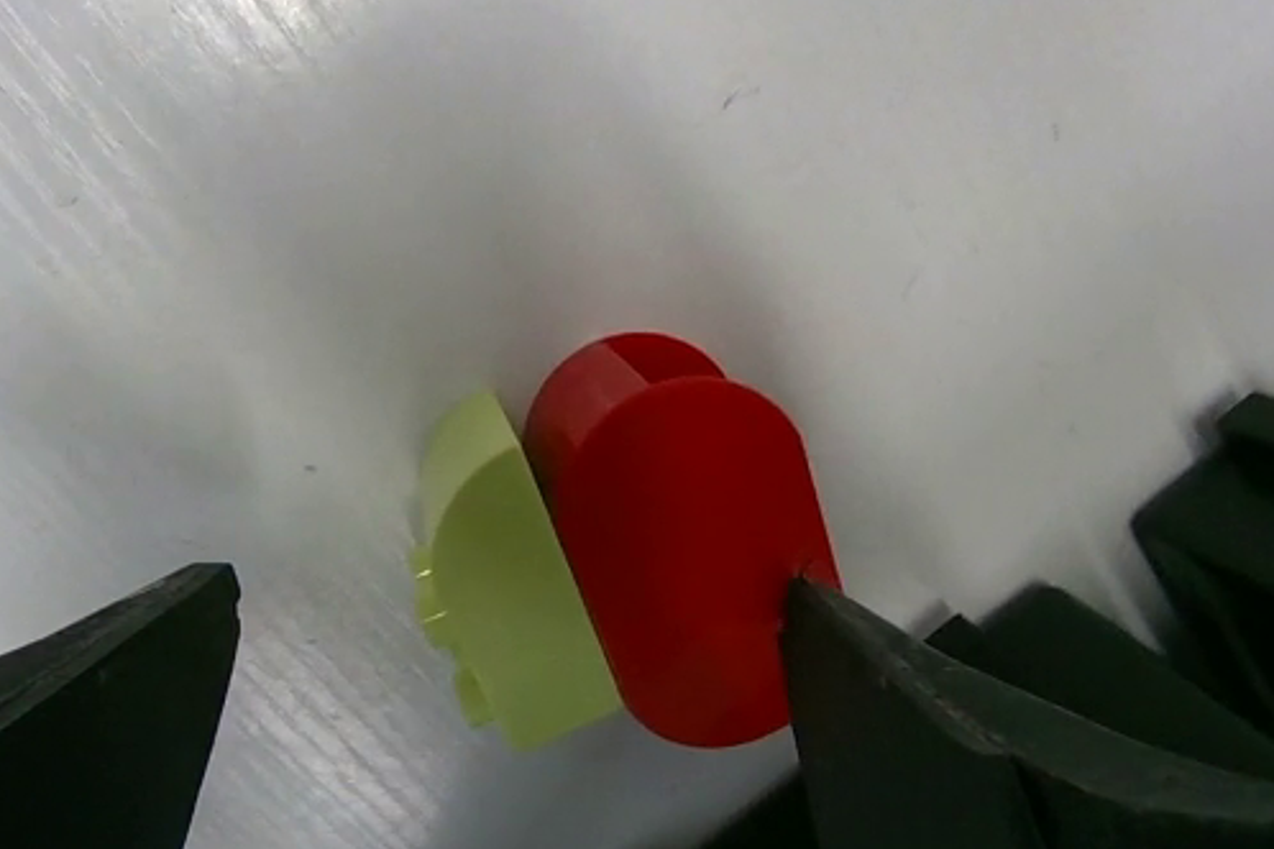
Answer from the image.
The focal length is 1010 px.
Measured from the camera, the pale lime green lego at (x=500, y=602) is 145 mm away.
Measured along its longest side, the pale lime green lego at (x=500, y=602) is about 51 mm.
